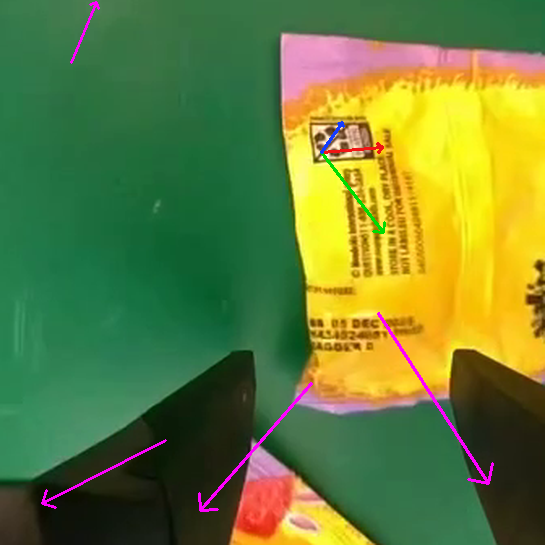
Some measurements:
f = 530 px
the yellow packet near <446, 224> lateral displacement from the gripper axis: right: 0.02 metres
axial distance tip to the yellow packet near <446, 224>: 0.02 metres
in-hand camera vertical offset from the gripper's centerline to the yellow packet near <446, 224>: up: 0.03 metres
